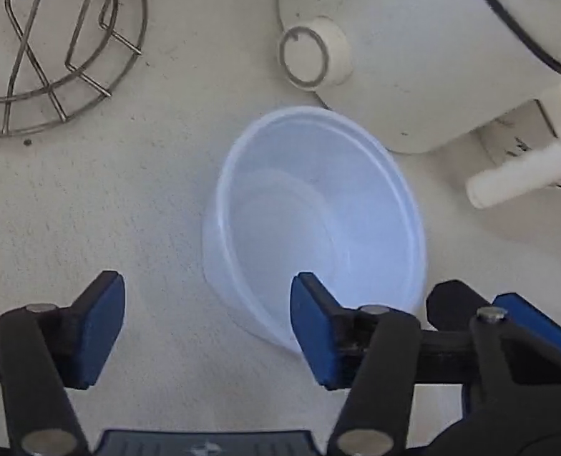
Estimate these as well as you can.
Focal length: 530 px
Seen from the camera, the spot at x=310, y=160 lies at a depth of 11.0 inches.
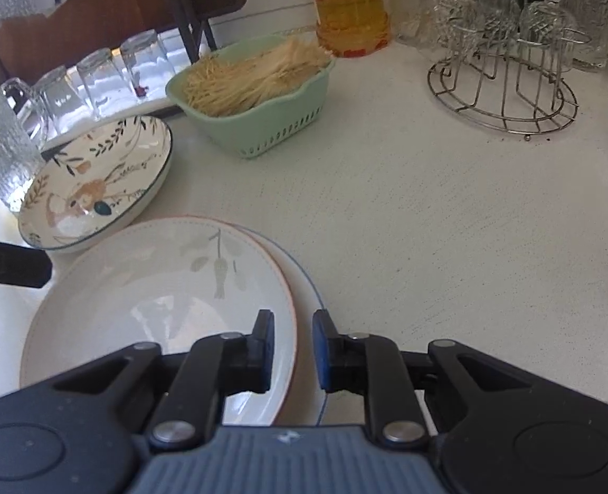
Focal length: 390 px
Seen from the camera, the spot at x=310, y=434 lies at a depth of 2.2 inches.
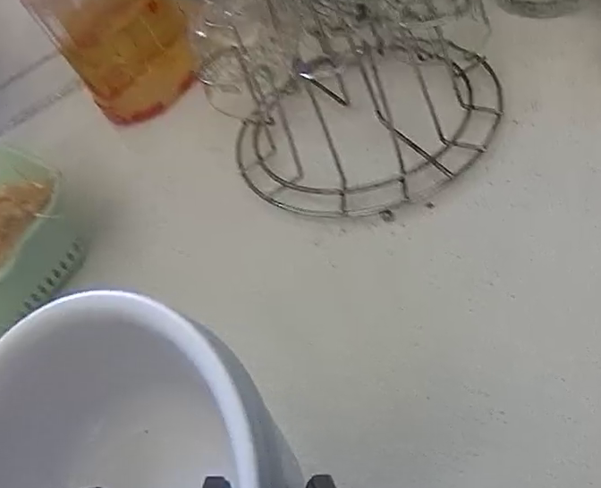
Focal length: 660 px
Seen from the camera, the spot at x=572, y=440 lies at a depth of 9.6 inches.
